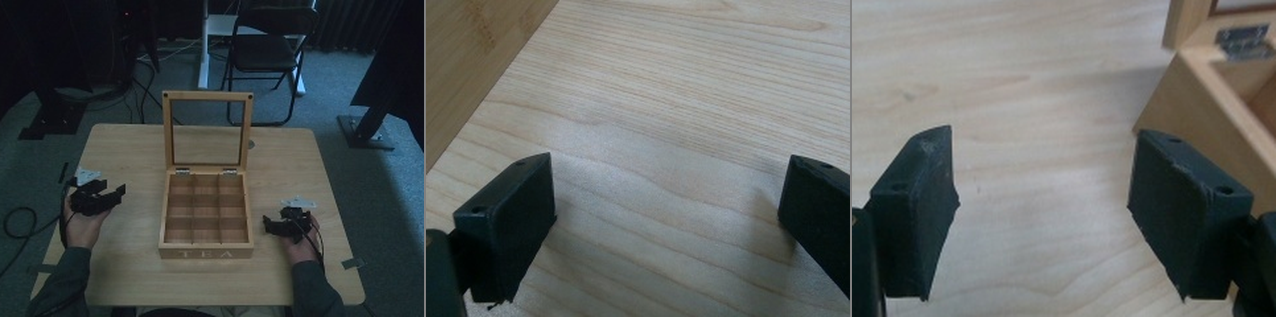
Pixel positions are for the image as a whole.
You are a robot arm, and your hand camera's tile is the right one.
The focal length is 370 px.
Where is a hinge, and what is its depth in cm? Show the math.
Location: (1246, 41)
Endpoints: (1243, 28), (1246, 60)
Apparent span = sqrt((1246 - 1243)^2 + (60 - 28)^2) = 32 px
Physical span: about 2.0 cm
Depth = focal length * physical span / apparent span = 370 * 2.0 / 32 = 23.1 cm
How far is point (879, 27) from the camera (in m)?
0.31
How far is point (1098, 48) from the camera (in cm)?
32.1
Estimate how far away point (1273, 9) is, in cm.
21.8
